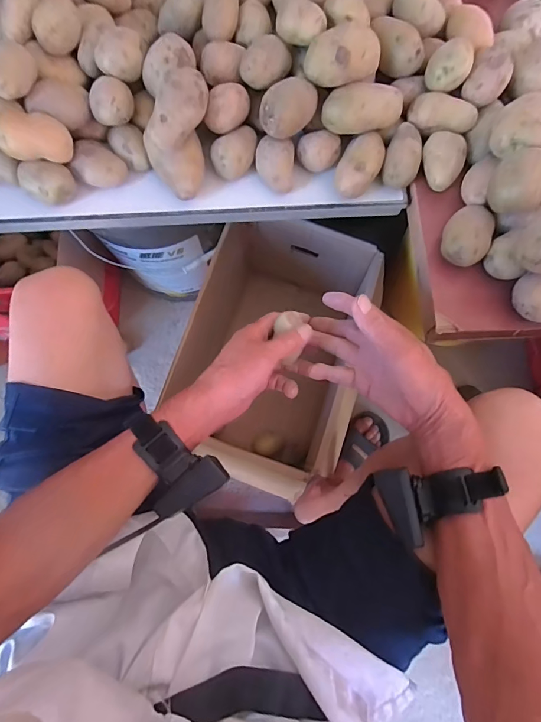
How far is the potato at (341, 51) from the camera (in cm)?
45.3
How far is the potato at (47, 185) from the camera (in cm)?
50.5
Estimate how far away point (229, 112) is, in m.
0.465
